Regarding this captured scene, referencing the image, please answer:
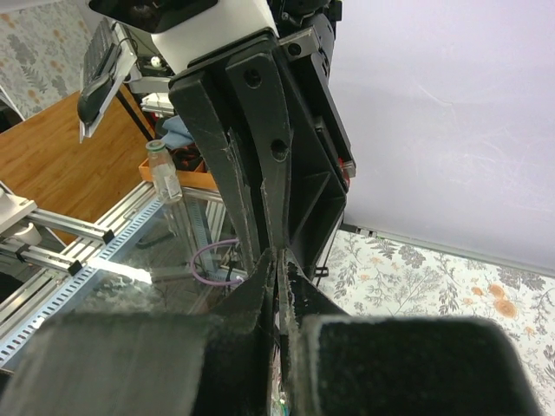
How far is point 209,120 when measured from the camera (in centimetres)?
15.7

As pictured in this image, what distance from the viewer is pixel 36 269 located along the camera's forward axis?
30.33 inches

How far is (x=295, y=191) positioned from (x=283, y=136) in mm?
42

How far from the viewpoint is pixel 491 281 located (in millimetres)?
699

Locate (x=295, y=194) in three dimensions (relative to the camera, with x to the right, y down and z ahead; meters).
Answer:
(0.008, -0.009, 0.184)

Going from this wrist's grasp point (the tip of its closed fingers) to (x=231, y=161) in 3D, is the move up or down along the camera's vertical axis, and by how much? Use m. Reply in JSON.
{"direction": "up", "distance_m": 0.043}

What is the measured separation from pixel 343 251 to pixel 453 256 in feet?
0.802

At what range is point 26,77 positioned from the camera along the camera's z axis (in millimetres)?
1829

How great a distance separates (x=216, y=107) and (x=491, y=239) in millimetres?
818

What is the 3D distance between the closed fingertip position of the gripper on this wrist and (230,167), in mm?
48

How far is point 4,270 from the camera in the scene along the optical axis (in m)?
0.894

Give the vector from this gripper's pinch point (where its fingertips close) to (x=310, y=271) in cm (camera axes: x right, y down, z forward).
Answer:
(1.7, 1.4, 3.5)

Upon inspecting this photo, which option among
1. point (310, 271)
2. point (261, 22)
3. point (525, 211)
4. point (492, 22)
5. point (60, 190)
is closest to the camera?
point (261, 22)

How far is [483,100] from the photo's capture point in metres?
0.611

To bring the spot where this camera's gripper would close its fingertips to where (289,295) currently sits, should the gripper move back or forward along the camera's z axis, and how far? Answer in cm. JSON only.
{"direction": "back", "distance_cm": 5.7}

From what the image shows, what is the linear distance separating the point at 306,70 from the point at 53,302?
2.478 ft

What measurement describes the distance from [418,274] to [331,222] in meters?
0.602

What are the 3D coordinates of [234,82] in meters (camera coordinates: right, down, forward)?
(-0.020, -0.055, 0.145)

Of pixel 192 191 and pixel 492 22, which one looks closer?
pixel 492 22

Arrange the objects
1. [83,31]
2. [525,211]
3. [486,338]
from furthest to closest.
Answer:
1. [83,31]
2. [525,211]
3. [486,338]

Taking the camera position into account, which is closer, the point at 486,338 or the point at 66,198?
the point at 486,338

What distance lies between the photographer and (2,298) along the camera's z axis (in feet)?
2.747

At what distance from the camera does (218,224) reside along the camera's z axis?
0.864 m

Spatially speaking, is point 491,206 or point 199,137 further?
point 491,206

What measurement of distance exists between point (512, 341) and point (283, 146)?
660 mm

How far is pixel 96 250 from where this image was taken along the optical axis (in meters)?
0.798

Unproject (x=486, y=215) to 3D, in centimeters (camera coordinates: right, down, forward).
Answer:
(45.6, 0.8, 74.7)
